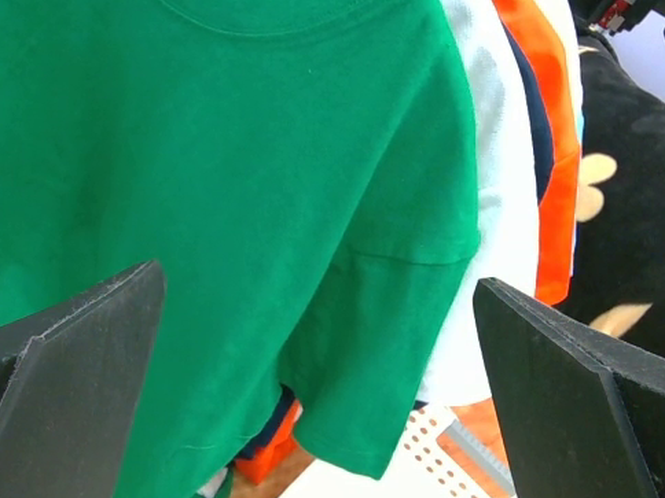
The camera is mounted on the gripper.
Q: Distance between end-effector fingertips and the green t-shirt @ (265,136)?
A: 12.6 cm
